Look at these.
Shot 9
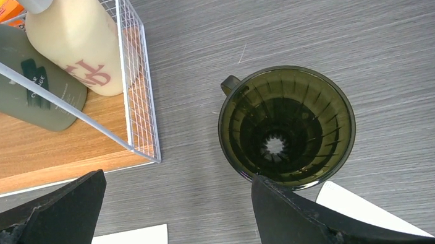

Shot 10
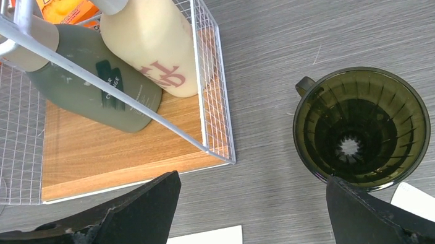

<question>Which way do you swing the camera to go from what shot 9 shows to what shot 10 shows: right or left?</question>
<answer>left</answer>
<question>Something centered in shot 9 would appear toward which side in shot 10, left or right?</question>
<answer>right</answer>
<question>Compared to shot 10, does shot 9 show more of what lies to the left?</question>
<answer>no</answer>
